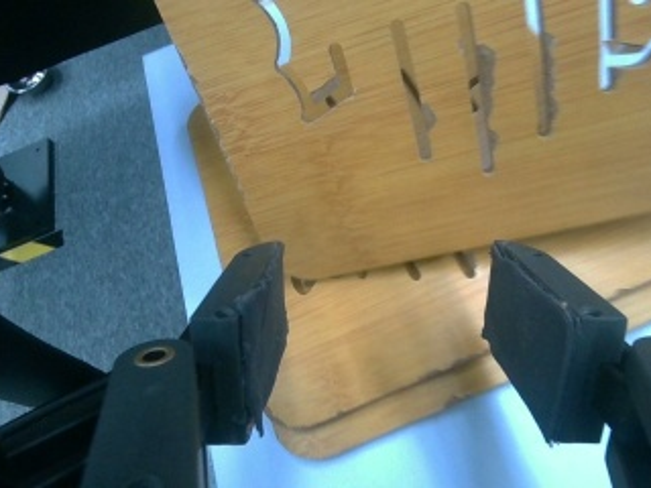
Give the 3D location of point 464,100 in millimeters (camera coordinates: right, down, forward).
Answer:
(35, -36, 108)

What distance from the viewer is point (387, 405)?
0.411 ft

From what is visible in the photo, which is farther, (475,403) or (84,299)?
(84,299)

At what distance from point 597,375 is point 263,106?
9.3cm

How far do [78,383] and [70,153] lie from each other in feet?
3.270

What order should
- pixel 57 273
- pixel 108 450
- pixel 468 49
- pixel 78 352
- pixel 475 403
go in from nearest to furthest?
1. pixel 108 450
2. pixel 468 49
3. pixel 475 403
4. pixel 78 352
5. pixel 57 273

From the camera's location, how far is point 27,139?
1.238 m

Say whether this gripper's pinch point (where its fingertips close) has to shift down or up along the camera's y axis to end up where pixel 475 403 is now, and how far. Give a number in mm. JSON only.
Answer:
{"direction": "down", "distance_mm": 39}

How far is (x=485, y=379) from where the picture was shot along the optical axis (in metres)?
0.123

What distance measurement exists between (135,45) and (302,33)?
1.422m

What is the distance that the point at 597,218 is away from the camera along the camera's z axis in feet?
0.395

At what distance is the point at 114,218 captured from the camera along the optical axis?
1.036 metres

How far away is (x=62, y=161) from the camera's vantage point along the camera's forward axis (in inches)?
45.91

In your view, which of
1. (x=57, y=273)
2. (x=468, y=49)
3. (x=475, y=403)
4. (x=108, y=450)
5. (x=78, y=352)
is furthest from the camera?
(x=57, y=273)

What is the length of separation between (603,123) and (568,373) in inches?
2.81

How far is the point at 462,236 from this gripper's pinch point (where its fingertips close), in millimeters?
31

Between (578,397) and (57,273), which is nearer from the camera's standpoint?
(578,397)

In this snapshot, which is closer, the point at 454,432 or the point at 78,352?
the point at 454,432

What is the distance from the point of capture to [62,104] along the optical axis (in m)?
1.269

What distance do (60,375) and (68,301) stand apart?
0.716 metres

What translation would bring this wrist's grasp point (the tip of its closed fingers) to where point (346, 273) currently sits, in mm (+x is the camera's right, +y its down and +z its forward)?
(-8, 2, 27)

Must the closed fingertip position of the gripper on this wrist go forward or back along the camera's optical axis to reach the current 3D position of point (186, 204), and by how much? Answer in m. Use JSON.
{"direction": "forward", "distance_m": 0.066}

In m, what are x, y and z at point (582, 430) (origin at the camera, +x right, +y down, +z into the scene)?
(0.043, 0.031, 0.071)

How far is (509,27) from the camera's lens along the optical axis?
0.099 meters

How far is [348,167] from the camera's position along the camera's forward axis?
119mm

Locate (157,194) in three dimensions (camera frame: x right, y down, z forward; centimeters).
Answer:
(-38.4, -11.5, 103.6)
